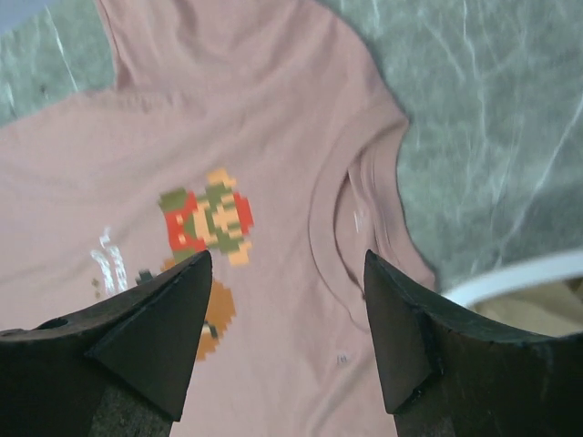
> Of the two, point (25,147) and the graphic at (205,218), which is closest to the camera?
the graphic at (205,218)
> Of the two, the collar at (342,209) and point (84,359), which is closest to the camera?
point (84,359)
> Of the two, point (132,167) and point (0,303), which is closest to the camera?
point (132,167)
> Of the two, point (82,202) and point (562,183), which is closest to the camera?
point (562,183)
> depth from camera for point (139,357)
8.3 cm
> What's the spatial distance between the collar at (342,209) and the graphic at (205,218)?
13.8 cm
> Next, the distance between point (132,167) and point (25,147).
16.9 cm
